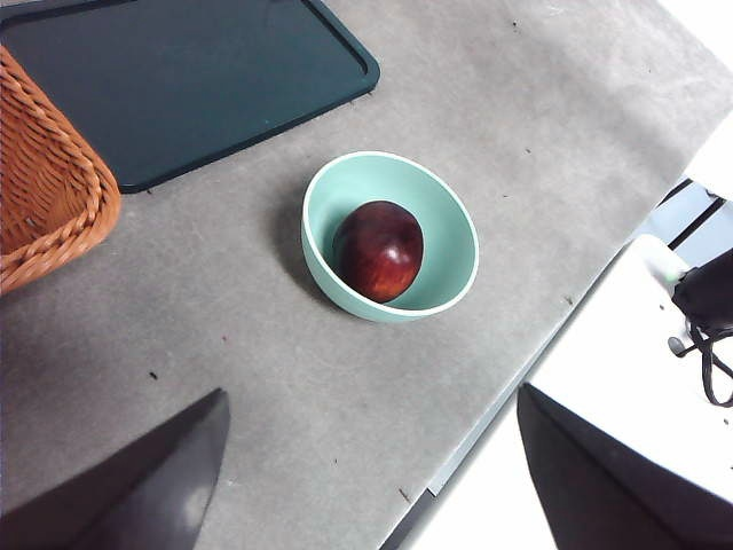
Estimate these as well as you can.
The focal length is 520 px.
Prompt: I'm wondering how far pixel <454, 397> is from pixel <585, 364>.
A: 1 in
B: 9 in
C: 3 in
D: 5 in
Response: D

Prompt: What distance separates pixel <330, 103> from the camera?
A: 17 in
B: 4 in
C: 7 in
D: 11 in
Response: A

Prompt: Give the depth of pixel <454, 397> relative to the camera.
A: 14 in
B: 27 in
Response: A

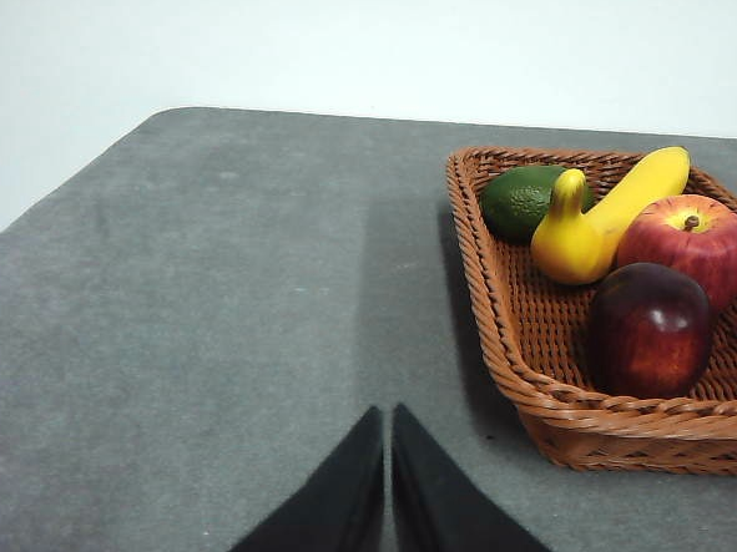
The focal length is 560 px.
Prompt: I'm wondering how far pixel <125, 276> is from pixel <558, 411>.
A: 12 in
B: 6 in
Response: A

Prompt: What distance separates pixel <652, 423> from the camera?
A: 8 in
B: 4 in
Response: A

Prompt: Give the depth of pixel <125, 276> relative to the camera.
A: 15 in
B: 33 in
Response: A

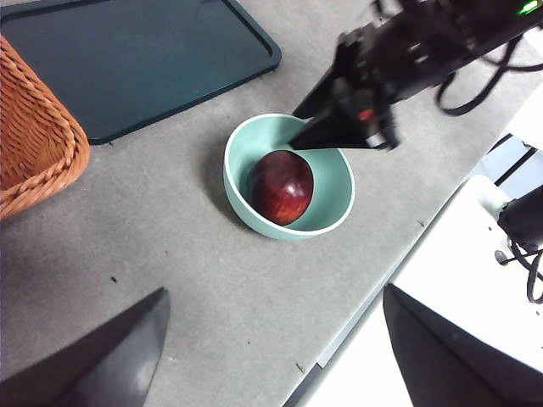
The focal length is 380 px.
Prompt: I'm wondering how far pixel <179, 79> is from pixel <102, 331>.
A: 14 in
B: 6 in
C: 9 in
Response: A

Prompt: What distance separates pixel <102, 331> from the camera?
A: 2 in
B: 4 in
C: 1 in
D: 7 in
Response: B

Prompt: Give the depth of pixel <321, 259> relative to the camera.
A: 14 in
B: 25 in
C: 43 in
Response: A

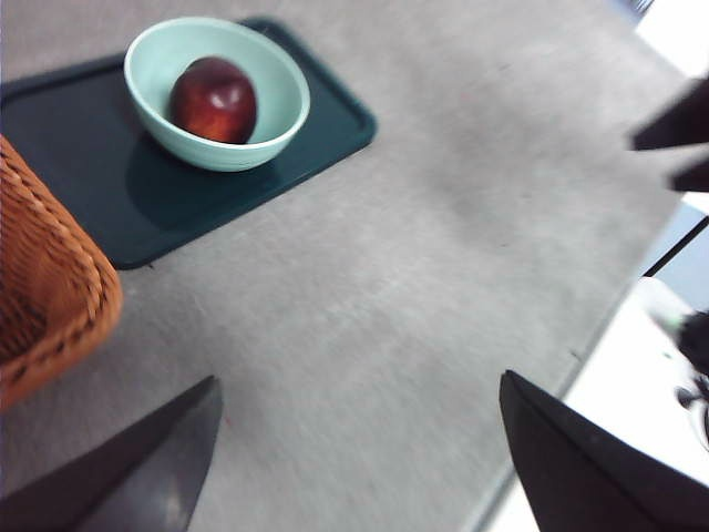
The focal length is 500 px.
Prompt: I'm wondering how far pixel <543, 274> is from pixel <551, 377>.
A: 4 in
B: 6 in
C: 3 in
Response: A

Prompt: What distance separates pixel <543, 274> from the camera?
A: 64 in
B: 34 in
C: 9 in
D: 18 in
Response: D

Prompt: Give the depth of pixel <551, 377> relative to the camera.
A: 9 in
B: 16 in
Response: B

